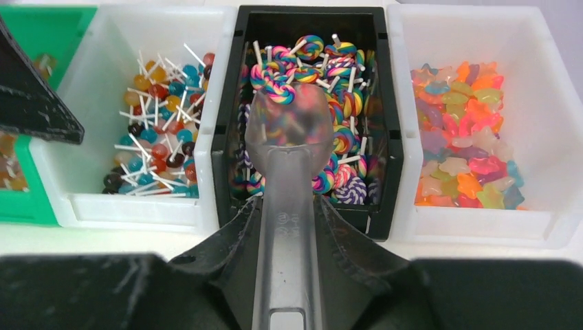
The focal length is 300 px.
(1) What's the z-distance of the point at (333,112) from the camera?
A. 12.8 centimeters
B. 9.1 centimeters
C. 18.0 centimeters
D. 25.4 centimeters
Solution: D.
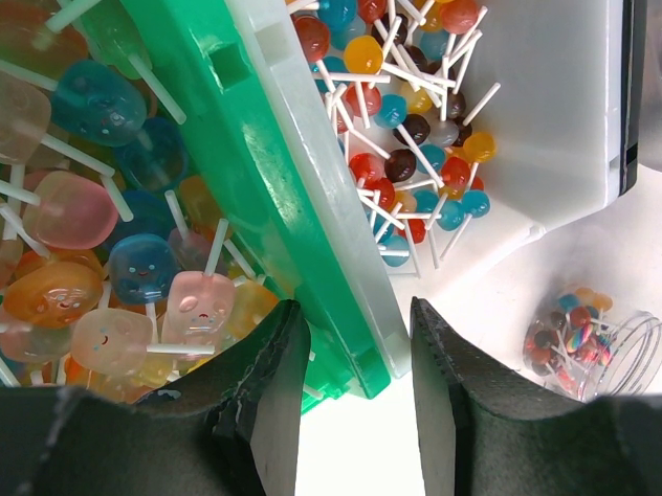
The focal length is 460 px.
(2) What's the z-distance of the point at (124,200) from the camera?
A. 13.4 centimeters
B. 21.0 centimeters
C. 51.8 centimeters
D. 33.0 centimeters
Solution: A.
